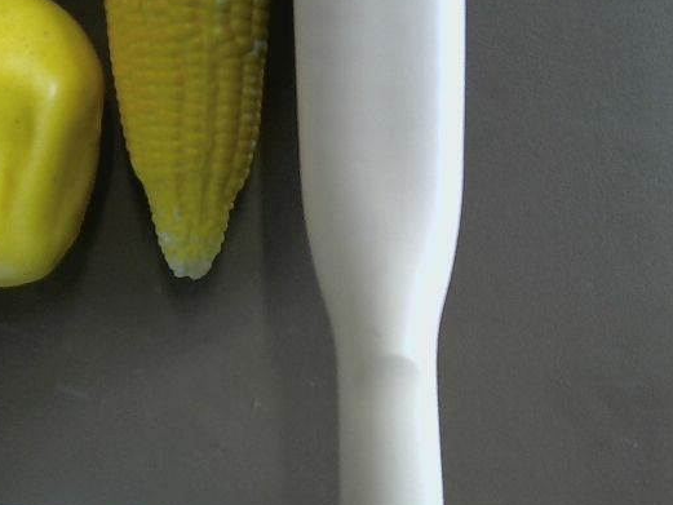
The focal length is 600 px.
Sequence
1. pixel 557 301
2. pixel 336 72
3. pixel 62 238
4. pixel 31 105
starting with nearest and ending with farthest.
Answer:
pixel 336 72 → pixel 31 105 → pixel 62 238 → pixel 557 301

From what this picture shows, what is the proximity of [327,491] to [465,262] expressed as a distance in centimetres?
10.6

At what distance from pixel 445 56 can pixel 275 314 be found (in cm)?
12.7

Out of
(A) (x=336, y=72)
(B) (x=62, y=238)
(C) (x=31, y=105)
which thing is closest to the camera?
(A) (x=336, y=72)

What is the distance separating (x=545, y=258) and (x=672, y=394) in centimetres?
7.1

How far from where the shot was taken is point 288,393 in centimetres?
22.9

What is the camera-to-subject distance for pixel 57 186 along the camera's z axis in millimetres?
183

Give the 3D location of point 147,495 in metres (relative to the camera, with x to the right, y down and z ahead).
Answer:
(-0.076, 0.098, 0.241)

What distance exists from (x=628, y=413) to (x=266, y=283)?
0.143 metres

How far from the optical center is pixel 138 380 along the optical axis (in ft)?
0.759

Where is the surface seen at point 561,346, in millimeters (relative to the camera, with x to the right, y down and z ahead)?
(82, 35, 219)

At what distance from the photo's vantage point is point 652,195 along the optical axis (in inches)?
8.16

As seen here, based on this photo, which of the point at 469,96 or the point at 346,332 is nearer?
the point at 346,332

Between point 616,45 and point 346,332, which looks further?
point 616,45

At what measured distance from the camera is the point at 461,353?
0.222 meters

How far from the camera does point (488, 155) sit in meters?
0.207

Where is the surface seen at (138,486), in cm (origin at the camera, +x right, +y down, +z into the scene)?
(-7.9, 9.4, 24.0)

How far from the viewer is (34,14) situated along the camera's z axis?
0.567 feet

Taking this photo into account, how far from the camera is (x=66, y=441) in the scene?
238mm

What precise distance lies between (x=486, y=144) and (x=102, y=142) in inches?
5.37

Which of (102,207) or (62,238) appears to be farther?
(102,207)

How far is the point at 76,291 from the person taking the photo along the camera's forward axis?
0.741ft

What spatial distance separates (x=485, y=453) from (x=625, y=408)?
5.5cm
